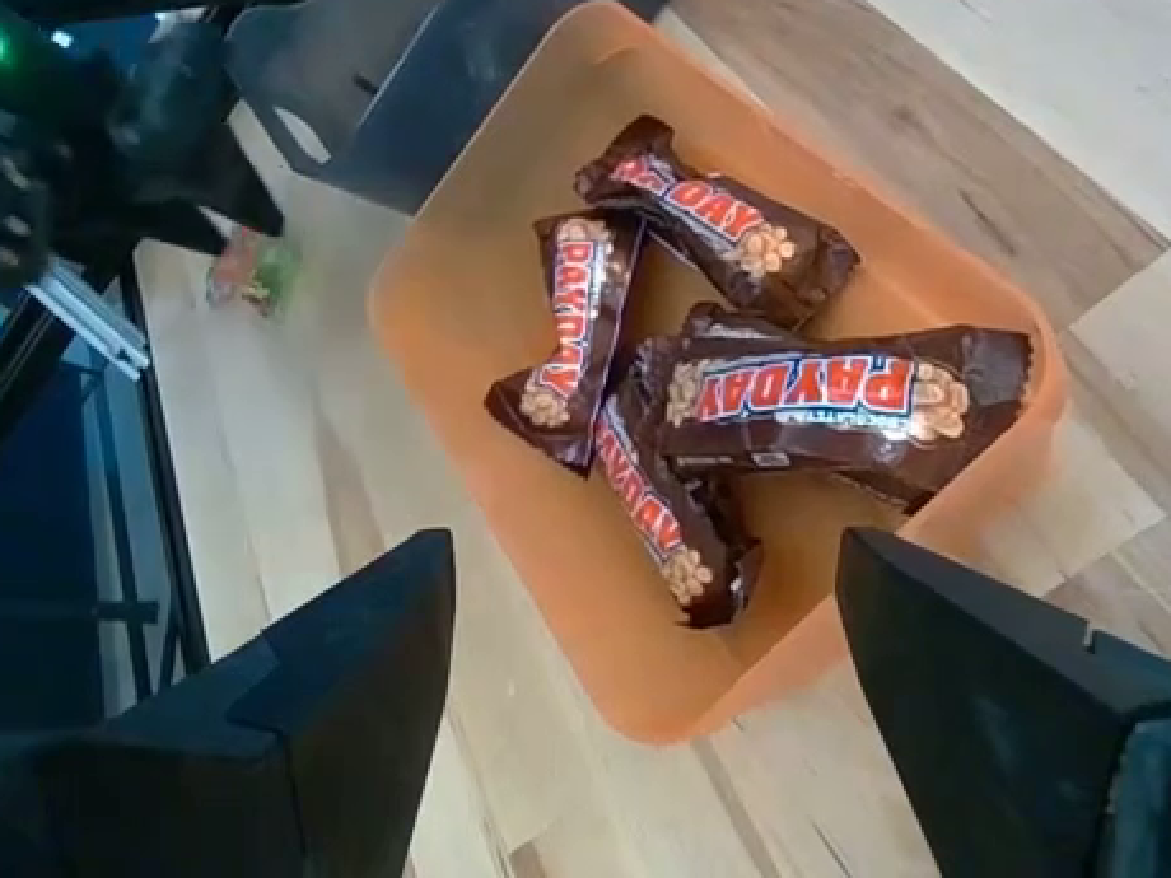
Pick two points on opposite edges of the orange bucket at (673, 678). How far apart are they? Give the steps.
Real span ≈ 13.3 cm
Opposite edges: (538, 605), (854, 173)
Apparent span = sqrt((854 - 538)^2 + (605 - 173)^2) = 535 px
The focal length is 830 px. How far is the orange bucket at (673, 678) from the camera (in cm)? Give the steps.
Distance from the camera = focal length * real span / apparent span = 830 * 13.3 / 535 = 20.6 cm
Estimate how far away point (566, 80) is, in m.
0.263
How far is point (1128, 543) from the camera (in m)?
0.192
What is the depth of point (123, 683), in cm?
206.5
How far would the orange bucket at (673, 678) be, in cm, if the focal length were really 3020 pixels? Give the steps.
Distance from the camera = focal length * real span / apparent span = 3020 * 13.3 / 535 = 75.1 cm
